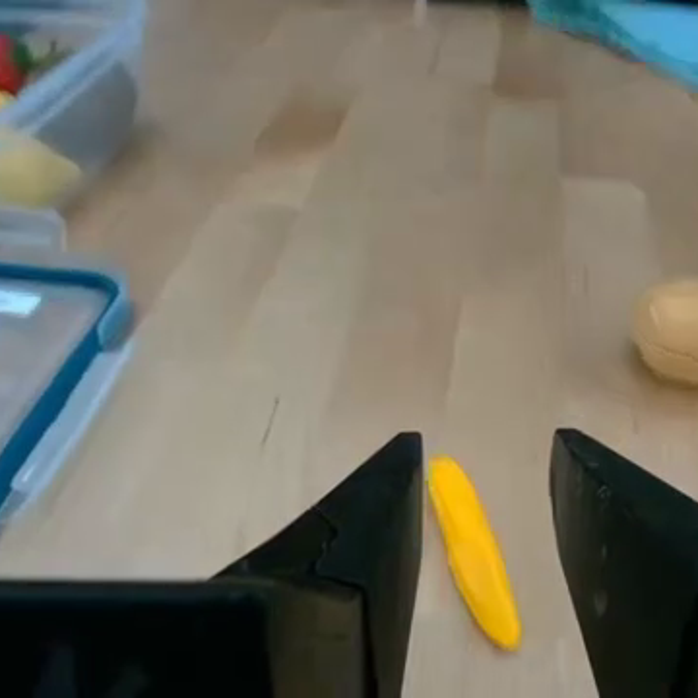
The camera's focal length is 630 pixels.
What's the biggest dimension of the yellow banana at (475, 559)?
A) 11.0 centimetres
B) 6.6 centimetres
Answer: B
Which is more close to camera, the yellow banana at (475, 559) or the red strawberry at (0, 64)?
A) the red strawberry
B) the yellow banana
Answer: B
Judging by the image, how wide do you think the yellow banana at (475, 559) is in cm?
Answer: 1.6 centimetres
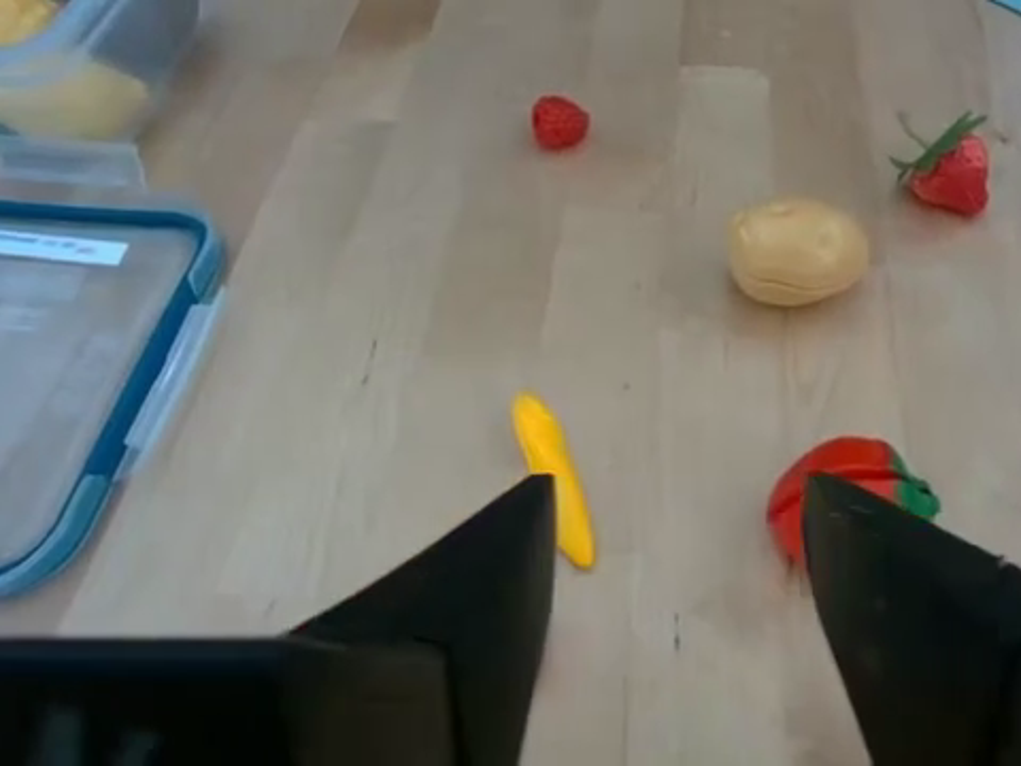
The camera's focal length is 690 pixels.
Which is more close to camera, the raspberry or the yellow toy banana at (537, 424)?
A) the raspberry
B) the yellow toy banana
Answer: B
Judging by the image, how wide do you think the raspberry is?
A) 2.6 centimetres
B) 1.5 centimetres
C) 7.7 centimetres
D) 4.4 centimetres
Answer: A
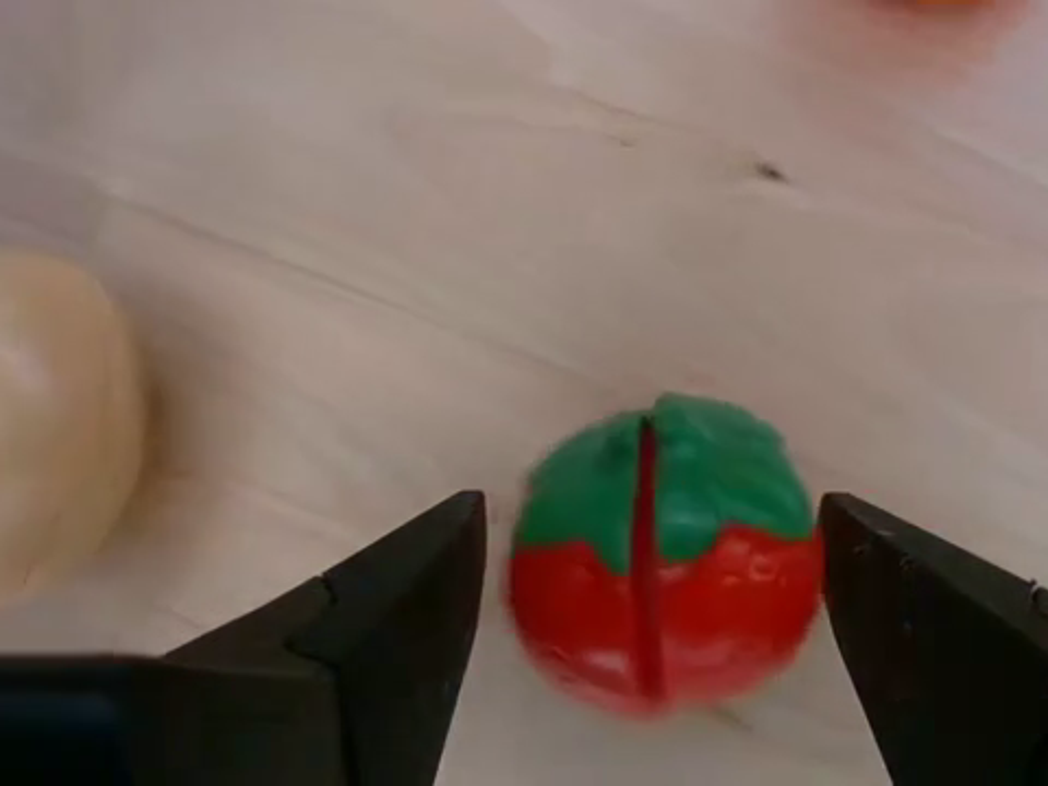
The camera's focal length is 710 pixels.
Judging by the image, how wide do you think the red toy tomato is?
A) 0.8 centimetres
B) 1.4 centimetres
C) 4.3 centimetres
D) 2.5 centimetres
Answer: C
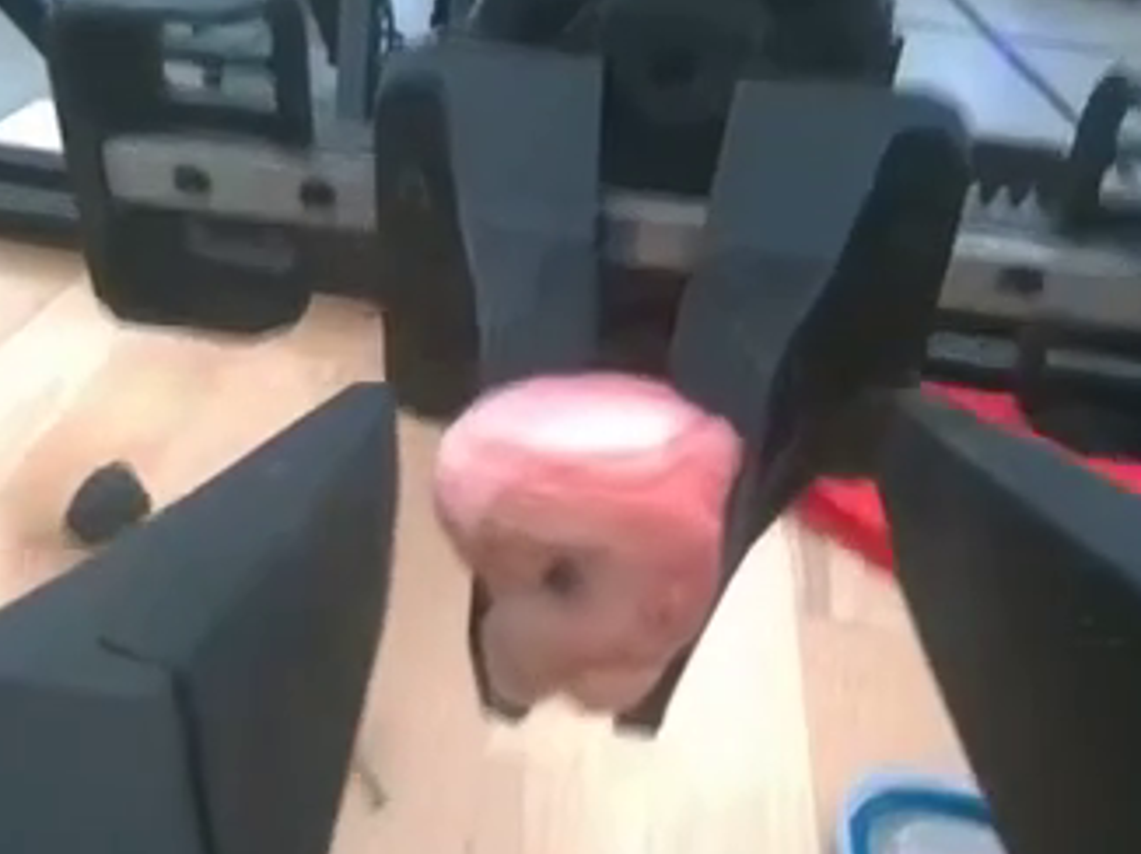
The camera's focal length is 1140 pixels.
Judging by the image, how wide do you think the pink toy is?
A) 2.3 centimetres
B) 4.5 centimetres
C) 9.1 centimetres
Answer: A
